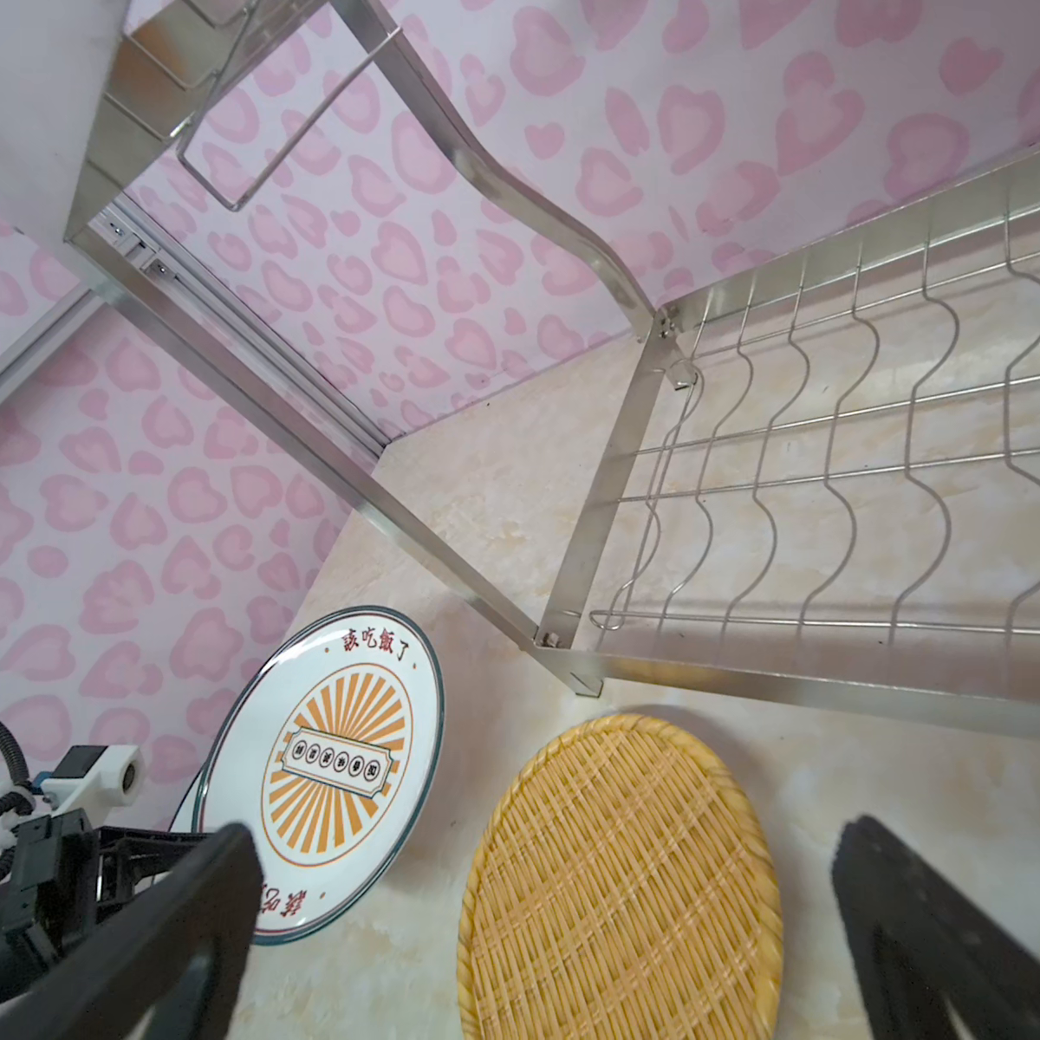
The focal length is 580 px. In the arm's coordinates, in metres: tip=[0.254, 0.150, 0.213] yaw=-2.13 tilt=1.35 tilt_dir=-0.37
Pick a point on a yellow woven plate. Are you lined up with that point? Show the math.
Yellow woven plate: pixel (616, 891)
Spot straight below the gripper: below the picture
Error right in the picture ≈ -0.111 m
Error up in the picture ≈ 0.061 m
Picture right, in the arm's axes = (cos(yaw), sin(yaw)) = (cos(-2.13), sin(-2.13)) = (-0.531, -0.848)
Picture up, in the arm's axes = (-sin(yaw), cos(yaw)) = (0.848, -0.531)
Move = error right * picture right + error up * picture up = -0.111 * (-0.531, -0.848) + 0.061 * (0.848, -0.531) = (0.111, 0.062) m
Target = tip + move = (0.254, 0.150) + (0.111, 0.062) = (0.365, 0.212) m
Length of the move = sqrt(0.111^2 + 0.062^2) = 0.127 m
Lined up (within 0.02 m)? 0.127 >= 0.02, so no
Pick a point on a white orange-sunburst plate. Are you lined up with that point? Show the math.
White orange-sunburst plate: pixel (337, 775)
Spot straight below the gripper: below the picture
Error right in the picture ≈ -0.291 m
Error up in the picture ≈ 0.145 m
Picture right, in the arm's axes = (cos(yaw), sin(yaw)) = (cos(-2.13), sin(-2.13)) = (-0.531, -0.848)
Picture up, in the arm's axes = (-sin(yaw), cos(yaw)) = (0.848, -0.531)
Move = error right * picture right + error up * picture up = -0.291 * (-0.531, -0.848) + 0.145 * (0.848, -0.531) = (0.277, 0.170) m
Target = tip + move = (0.254, 0.150) + (0.277, 0.170) = (0.531, 0.320) m
Length of the move = sqrt(0.277^2 + 0.170^2) = 0.325 m
Lined up (within 0.02 m)? 0.325 >= 0.02, so no
